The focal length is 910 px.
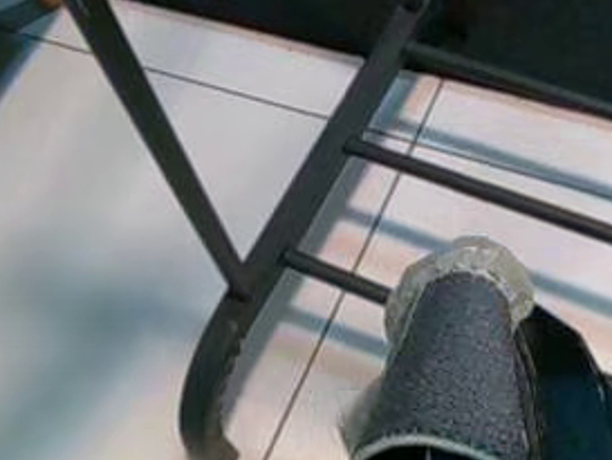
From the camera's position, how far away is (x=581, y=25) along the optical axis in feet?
2.83

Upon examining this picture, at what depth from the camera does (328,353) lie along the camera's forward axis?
75.8 cm

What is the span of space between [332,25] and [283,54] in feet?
0.19

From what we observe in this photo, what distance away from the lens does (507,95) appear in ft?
2.75

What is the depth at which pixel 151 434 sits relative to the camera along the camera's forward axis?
76.4 cm

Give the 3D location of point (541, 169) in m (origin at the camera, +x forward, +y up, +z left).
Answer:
(0.795, 0.055, -0.212)

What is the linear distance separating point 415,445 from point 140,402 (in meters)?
0.73

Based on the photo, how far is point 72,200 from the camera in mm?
895

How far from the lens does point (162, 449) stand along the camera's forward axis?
2.478ft

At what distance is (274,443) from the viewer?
28.85 inches

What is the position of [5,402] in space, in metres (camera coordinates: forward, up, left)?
(0.810, -0.146, 0.252)

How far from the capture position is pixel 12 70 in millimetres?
986

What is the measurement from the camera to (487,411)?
7.5 cm

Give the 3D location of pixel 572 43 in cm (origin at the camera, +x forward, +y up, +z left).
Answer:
(85.5, 18.2, -26.0)

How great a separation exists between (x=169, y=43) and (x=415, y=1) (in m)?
0.32

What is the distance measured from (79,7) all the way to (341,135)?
33.1cm

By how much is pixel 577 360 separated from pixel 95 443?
735 mm

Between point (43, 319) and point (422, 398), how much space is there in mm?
802
